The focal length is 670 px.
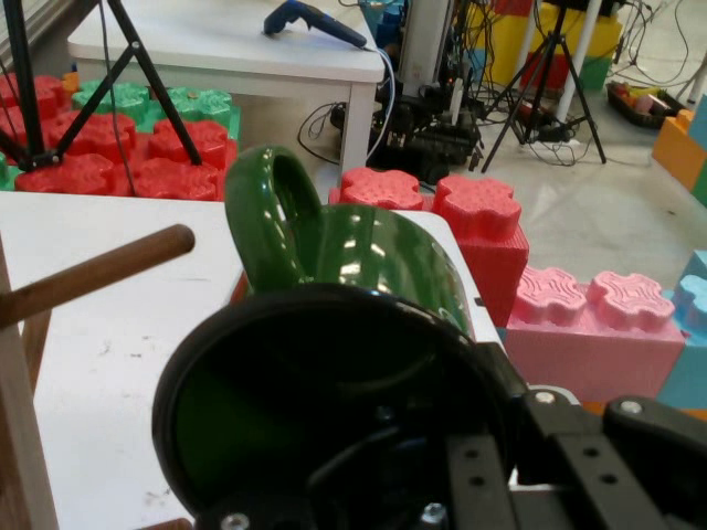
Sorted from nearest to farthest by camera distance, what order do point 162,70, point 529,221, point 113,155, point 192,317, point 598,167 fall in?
point 192,317 → point 113,155 → point 162,70 → point 529,221 → point 598,167

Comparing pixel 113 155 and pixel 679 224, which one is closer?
pixel 113 155

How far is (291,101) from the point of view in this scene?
8.996 ft

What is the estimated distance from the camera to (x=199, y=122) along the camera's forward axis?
116.2 centimetres

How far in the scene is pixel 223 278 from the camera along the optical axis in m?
0.697

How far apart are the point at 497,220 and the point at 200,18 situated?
0.884m

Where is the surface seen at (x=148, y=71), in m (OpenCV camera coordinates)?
(-0.283, -0.267, 0.929)

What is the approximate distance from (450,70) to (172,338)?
1870 millimetres

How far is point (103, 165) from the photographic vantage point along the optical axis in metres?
1.015

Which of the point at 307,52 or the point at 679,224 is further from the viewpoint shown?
the point at 679,224

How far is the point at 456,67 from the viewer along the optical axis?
2269mm

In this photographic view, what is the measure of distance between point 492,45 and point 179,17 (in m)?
1.796

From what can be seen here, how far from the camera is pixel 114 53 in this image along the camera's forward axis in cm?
126.7

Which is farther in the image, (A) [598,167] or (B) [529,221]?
(A) [598,167]

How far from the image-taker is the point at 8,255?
694mm

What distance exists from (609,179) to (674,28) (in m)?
2.001

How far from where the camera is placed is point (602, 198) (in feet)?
7.654

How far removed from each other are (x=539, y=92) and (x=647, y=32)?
1.980m

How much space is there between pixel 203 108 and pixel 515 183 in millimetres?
1409

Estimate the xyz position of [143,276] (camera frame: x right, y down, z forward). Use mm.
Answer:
(-216, 12, 688)

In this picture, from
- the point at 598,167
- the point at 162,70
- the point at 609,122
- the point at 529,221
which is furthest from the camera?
the point at 609,122

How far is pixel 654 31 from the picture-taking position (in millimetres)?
3920

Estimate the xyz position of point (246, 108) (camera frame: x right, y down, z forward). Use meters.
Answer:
(-0.422, -0.615, 2.642)
